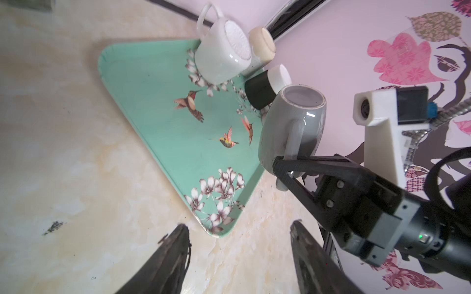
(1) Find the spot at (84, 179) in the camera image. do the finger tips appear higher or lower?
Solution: lower
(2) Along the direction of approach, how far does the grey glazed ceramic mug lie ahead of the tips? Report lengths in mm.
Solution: 107
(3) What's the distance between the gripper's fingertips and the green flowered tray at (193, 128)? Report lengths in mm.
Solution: 223
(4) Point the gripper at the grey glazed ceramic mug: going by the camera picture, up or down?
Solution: up
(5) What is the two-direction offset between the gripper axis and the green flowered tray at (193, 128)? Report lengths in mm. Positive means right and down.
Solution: -75, 25
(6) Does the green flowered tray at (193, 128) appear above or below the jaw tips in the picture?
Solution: above
